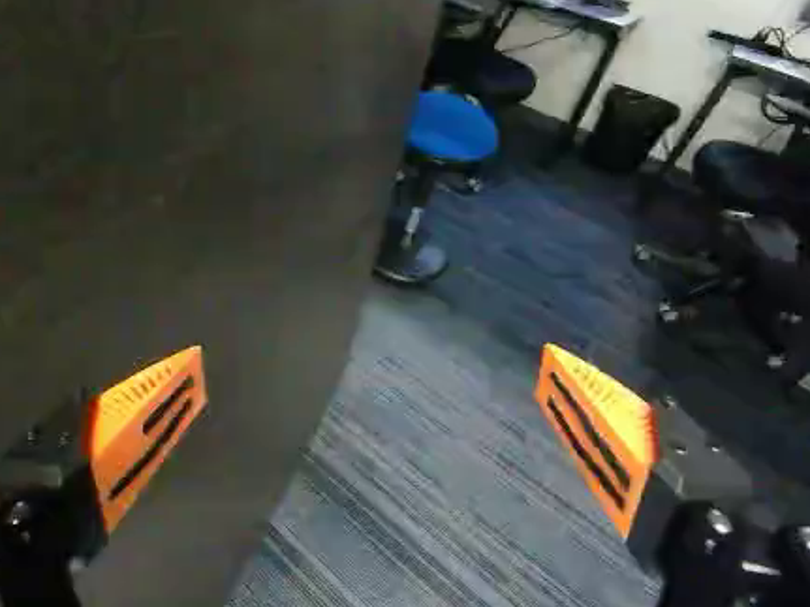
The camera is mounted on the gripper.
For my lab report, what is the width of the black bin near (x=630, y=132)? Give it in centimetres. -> 32.8 cm
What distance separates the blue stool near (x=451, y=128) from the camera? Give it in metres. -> 1.258 m
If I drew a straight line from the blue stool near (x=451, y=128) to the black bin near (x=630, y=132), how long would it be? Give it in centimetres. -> 167.9 cm
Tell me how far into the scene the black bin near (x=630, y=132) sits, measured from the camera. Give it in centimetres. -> 240.1 cm
